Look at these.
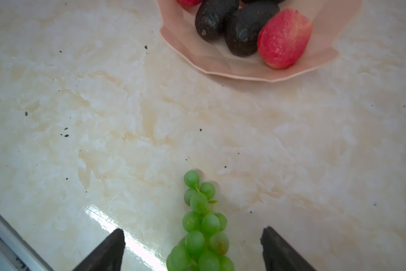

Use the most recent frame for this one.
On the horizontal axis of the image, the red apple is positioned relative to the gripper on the right.
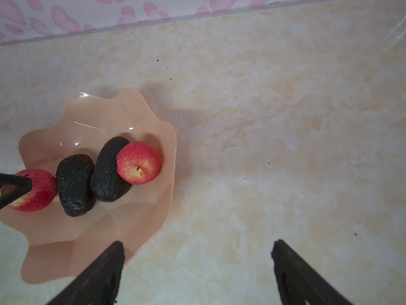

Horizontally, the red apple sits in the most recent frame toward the left.
